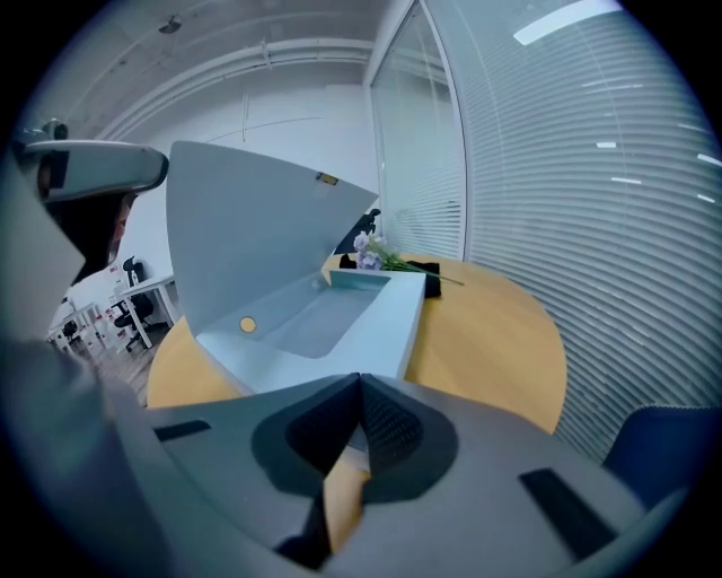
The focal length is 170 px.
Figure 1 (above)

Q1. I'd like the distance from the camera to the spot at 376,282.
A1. 35.5 cm.

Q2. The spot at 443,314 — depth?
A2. 29.3 cm.

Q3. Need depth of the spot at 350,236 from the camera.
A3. It's 148.3 cm away.

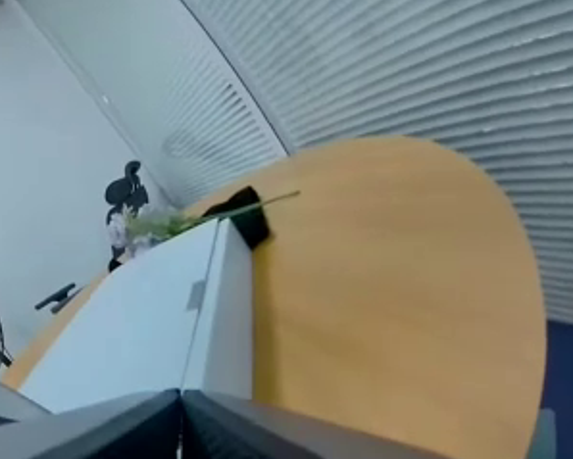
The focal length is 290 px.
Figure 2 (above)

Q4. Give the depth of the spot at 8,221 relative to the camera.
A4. Depth: 115.9 cm.

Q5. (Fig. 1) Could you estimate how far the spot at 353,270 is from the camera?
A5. 39.3 cm from the camera.

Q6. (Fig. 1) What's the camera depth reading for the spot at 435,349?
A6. I'd estimate 21.4 cm.

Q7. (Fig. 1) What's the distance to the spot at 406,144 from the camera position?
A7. The camera is 91.3 cm from the spot at 406,144.

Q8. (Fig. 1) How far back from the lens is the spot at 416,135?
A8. I'd estimate 77.7 cm.

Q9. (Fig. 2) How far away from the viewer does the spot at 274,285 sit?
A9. About 28.8 cm.

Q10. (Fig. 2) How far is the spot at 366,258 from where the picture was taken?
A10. About 25.6 cm from the camera.

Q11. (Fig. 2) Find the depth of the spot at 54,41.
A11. Roughly 118.2 cm.

